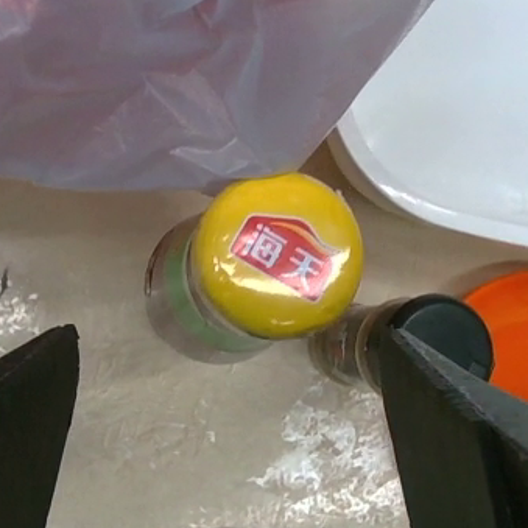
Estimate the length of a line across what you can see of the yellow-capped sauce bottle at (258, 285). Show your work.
True size ≈ 2.9 cm
Edge pixels: (223, 193), (279, 339)
Apparent size = sqrt((279 - 223)^2 + (339 - 193)^2) = 156 px
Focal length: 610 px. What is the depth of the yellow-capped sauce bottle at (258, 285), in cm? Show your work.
Depth = focal length * true size / apparent size = 610 * 2.9 / 156 = 11.3 cm
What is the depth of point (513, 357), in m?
0.31
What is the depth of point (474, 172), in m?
0.33
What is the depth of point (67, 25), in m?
0.08
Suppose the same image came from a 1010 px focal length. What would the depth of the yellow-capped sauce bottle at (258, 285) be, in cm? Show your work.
Depth = focal length * true size / apparent size = 1010 * 2.9 / 156 = 18.8 cm
